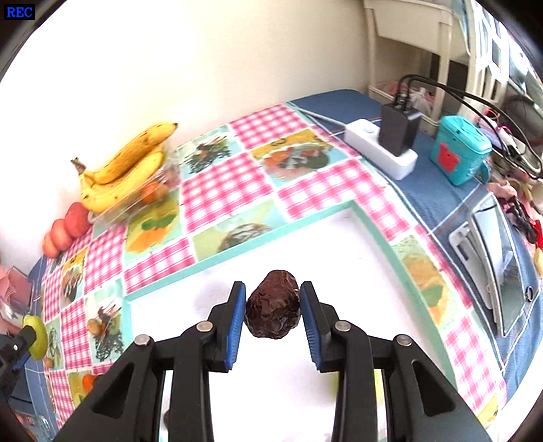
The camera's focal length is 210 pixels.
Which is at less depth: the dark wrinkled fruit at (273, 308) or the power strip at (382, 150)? The dark wrinkled fruit.
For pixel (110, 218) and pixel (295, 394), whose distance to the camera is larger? Pixel (110, 218).
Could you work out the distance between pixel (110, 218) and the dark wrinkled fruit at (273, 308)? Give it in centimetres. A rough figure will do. Approximately 31 cm.
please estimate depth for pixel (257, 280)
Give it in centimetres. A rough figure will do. Approximately 21 cm.
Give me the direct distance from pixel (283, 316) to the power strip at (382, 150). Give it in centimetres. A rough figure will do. Approximately 25 cm.
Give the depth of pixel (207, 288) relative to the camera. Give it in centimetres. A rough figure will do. Approximately 22 cm.
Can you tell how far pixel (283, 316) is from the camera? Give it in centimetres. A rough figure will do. Approximately 11 cm.
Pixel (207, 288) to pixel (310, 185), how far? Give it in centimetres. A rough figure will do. Approximately 17 cm.
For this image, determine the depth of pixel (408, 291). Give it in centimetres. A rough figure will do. Approximately 15 cm.
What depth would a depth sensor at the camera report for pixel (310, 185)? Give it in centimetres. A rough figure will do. Approximately 25 cm.
